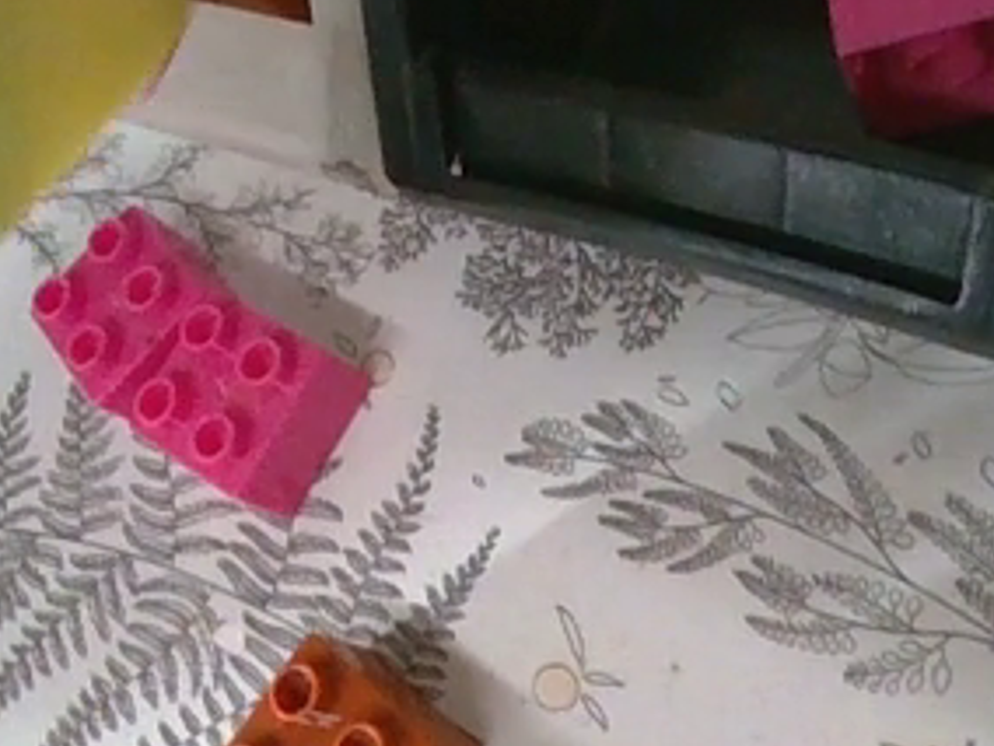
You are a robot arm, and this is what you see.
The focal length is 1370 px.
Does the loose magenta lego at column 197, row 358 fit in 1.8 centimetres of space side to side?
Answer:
no
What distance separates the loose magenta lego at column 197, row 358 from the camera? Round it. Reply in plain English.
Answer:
Seen from the camera, the loose magenta lego at column 197, row 358 lies at a depth of 26 centimetres.
